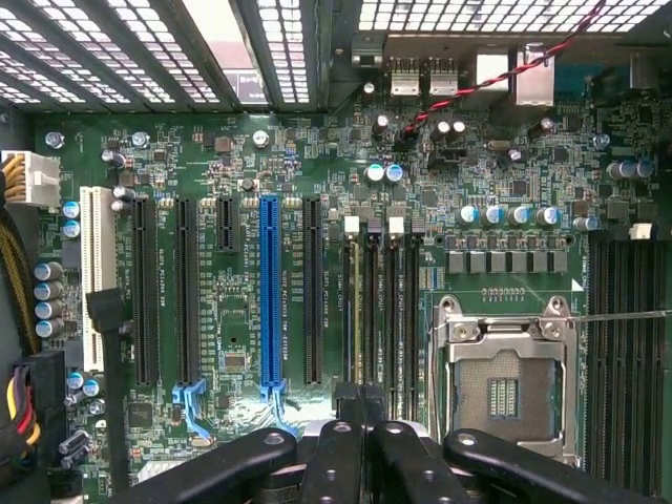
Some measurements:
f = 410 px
The range from the camera to the spot at pixel column 342, row 347 is 206 millimetres.
Ranking the spot at pixel column 468, row 460 and the motherboard at column 243, row 347 by depth, the farther comes out as the motherboard at column 243, row 347.
Looking at the spot at pixel column 148, row 64 and the spot at pixel column 572, row 359, what sits nearer the lens is the spot at pixel column 148, row 64.
The straight-line distance between the motherboard at column 243, row 347 and the ram at column 357, row 314 is 59 millimetres.
Looking through the camera, the ram at column 357, row 314 is about 204 millimetres away.
From the viewpoint of this photo, the processor socket at column 504, row 391 is 207 millimetres away.
The image puts the spot at pixel column 637, row 172 at a depth of 200 millimetres.
The actual distance between the processor socket at column 504, row 391 and the spot at pixel column 342, row 347 is close to 84 millimetres.
